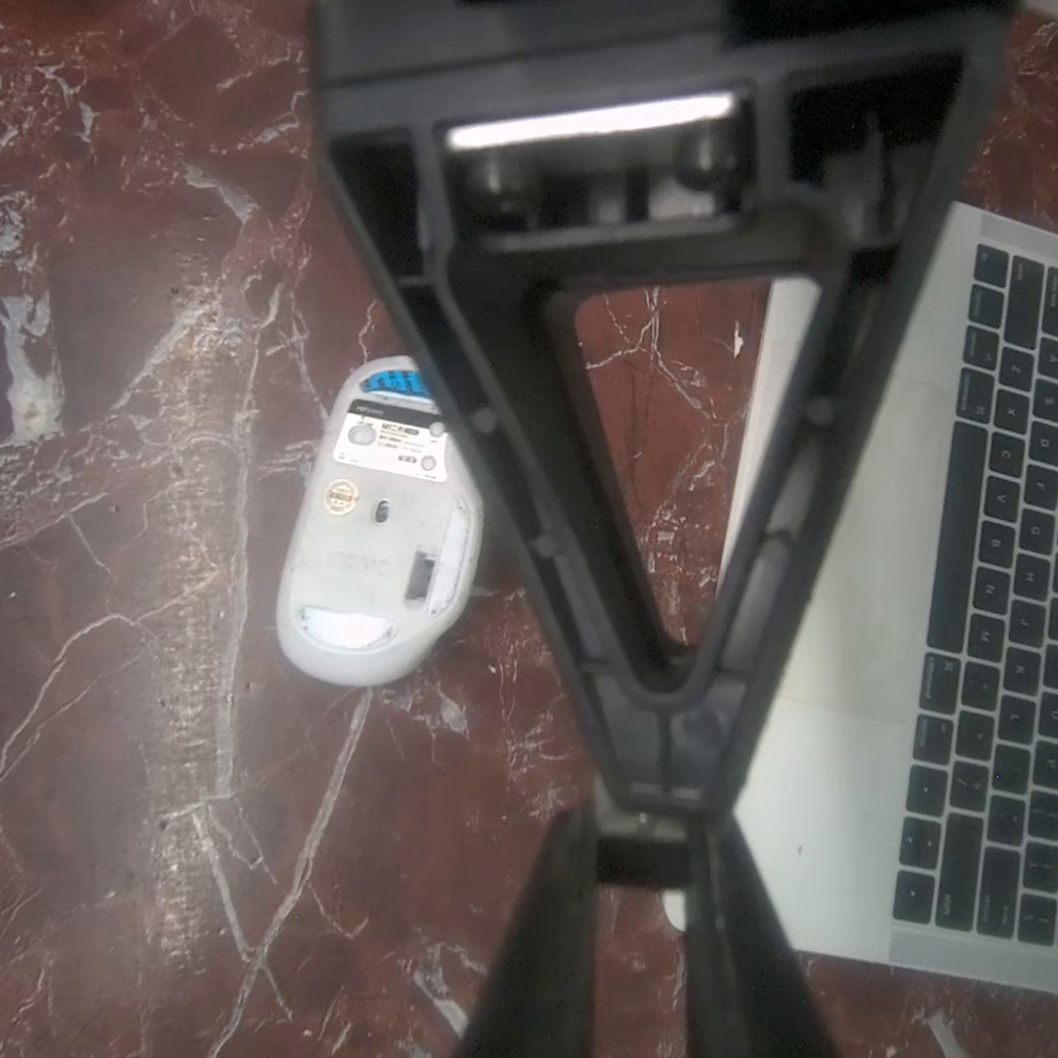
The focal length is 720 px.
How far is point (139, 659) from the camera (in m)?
0.26
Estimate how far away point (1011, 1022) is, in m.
0.30
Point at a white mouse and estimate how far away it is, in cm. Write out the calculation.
Position in the image: (373, 559)
Edges: (302, 501), (480, 551)
Span in the image = √((480 - 302)² + (551 - 501)²) = 185 px
Physical span ≈ 6.5 cm
Depth = focal length · physical span / span in the image = 720 · 6.5 / 185 = 25.3 cm
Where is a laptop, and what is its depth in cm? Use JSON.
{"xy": [1039, 603], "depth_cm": 31.7}
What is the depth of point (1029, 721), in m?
0.31
